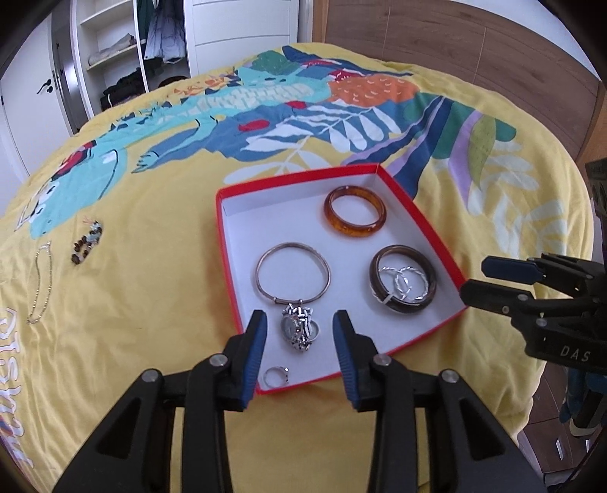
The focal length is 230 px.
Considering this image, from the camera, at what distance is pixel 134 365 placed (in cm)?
15.8

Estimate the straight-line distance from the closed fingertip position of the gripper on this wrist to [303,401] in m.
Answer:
0.080

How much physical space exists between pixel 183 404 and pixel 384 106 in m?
0.590

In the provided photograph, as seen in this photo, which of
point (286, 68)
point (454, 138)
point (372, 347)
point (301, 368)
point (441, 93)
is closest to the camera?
point (372, 347)

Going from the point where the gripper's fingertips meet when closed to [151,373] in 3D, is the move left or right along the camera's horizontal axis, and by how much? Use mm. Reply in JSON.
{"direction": "left", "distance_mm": 54}

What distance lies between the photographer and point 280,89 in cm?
55.7

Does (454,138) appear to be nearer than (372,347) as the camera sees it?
No

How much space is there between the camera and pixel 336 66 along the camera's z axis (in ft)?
1.907

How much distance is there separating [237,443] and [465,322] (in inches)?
9.17

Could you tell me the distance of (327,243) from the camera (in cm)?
24.5

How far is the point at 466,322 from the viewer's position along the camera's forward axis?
0.184 m

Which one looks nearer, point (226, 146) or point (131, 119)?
point (226, 146)

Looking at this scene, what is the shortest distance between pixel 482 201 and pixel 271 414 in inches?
15.74

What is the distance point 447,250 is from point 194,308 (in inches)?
9.87

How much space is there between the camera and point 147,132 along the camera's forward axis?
423mm

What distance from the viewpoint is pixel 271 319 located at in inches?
7.74

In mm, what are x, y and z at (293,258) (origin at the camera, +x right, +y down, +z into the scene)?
(-7, 2, 233)

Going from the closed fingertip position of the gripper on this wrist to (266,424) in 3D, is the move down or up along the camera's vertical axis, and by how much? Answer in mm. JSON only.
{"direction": "down", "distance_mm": 93}

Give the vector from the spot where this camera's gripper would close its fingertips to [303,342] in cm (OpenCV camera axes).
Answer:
(0.3, 3.6, 5.0)

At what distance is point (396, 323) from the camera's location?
7.73 inches

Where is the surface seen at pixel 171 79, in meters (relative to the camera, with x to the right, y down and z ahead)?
(-0.997, -1.364, 1.197)

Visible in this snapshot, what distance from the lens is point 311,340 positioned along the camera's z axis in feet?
0.608

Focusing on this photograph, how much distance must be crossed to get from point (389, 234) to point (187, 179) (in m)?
0.284

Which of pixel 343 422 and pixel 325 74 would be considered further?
pixel 325 74

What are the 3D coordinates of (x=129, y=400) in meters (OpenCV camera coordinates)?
(-0.056, 0.047, 0.049)

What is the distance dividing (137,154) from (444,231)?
1.822 ft

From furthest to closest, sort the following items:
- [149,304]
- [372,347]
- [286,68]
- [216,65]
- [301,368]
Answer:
1. [216,65]
2. [286,68]
3. [149,304]
4. [301,368]
5. [372,347]
